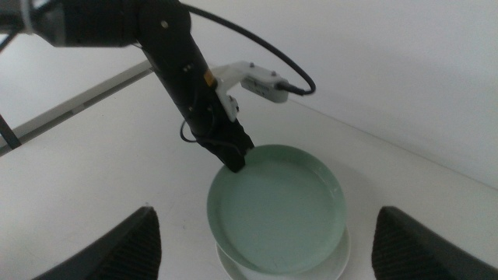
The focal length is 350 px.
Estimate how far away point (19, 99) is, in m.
0.776
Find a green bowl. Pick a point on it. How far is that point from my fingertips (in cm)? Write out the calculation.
Where the fingertips would meet: at (268, 232), depth ≈ 11.9 cm
Green bowl: at (277, 204), depth ≈ 48.9 cm
Ahead = object depth - fingertip depth = 48.9 - 11.9 = 37.0 cm
Right of the fingertips ≈ 3.3 cm
Down from the fingertips ≈ 6.0 cm
Total distance = √(ahead² + right² + down²) = √(37.0² + 3.3² + 6.0²) = 37.6 cm
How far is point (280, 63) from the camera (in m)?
0.719
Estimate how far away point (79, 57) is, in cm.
88.8
